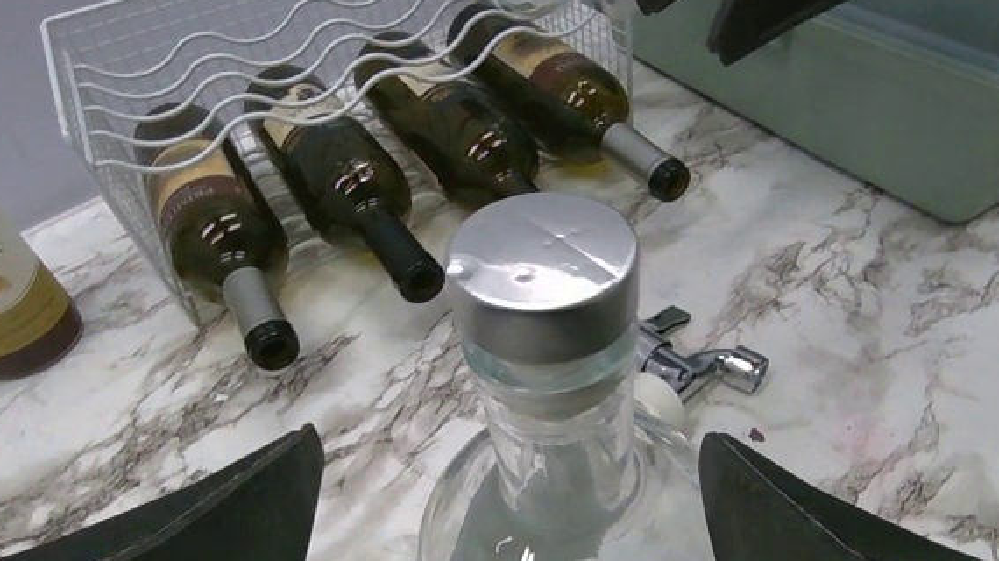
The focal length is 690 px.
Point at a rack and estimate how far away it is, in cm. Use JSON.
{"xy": [186, 42], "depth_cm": 52.1}
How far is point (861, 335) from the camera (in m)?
0.41
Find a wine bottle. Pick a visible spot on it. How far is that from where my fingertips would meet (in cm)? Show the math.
Where the fingertips would meet: at (509, 449), depth ≈ 14.9 cm
Wine bottle: at (346, 179), depth ≈ 45.4 cm
Ahead = object depth - fingertip depth = 45.4 - 14.9 = 30.5 cm
Right of the fingertips ≈ -12.2 cm
Down from the fingertips ≈ -14.0 cm
Total distance = sqrt(ahead^2 + right^2 + down^2) = sqrt(30.5^2 + (-12.2)^2 + (-14.0)^2) = 35.7 cm
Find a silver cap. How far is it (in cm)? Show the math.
Pixel: (544, 265)
Edges: (449, 278), (637, 278)
Span in pixels = 637 - 449 = 188 px
True span ≈ 3.0 cm
Depth = focal length * true span / span in pixels = 690 * 3.0 / 188 = 11.0 cm
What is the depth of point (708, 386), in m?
0.39
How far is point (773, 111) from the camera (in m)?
0.54
